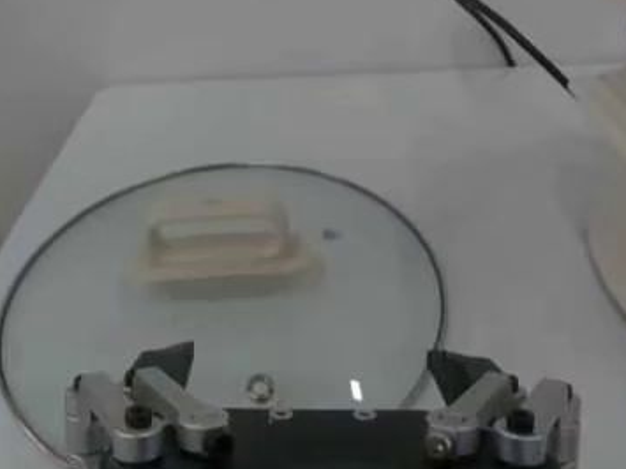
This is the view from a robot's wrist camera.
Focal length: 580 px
In this image, which is closer: the spot at pixel (x=9, y=20) or the lid seen at (x=297, y=305)? Tell me briefly.
The closer one is the lid seen at (x=297, y=305).

What's the distance from my viewpoint to the spot at pixel (x=395, y=452)? Tell me briefly.
15.1 cm or so.

The spot at pixel (x=616, y=187) and the spot at pixel (x=408, y=205): how much farther off is the second one? Tell me briefly.
By about 8.3 cm.

In terms of depth, which comes first from the camera: the spot at pixel (x=461, y=78) or the spot at pixel (x=355, y=171)? Tell me briefly.
The spot at pixel (x=355, y=171) is in front.

What's the depth to the spot at pixel (x=224, y=235)? Tell me briefly.
35.3 cm from the camera.

